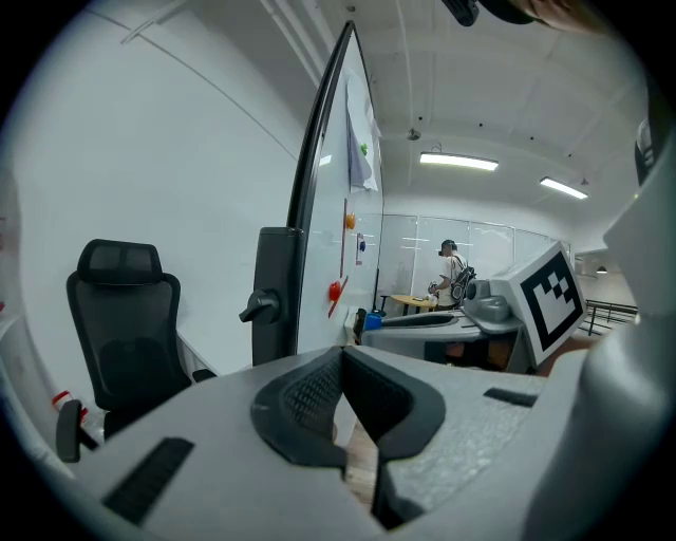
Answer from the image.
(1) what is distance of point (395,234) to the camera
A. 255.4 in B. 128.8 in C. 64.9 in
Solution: B
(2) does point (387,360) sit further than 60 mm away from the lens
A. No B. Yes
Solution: B
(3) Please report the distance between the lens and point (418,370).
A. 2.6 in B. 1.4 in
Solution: A
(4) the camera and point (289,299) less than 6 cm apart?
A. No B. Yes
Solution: A
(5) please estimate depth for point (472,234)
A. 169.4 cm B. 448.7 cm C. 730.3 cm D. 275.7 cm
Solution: D
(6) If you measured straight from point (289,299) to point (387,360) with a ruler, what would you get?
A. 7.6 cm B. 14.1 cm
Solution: A
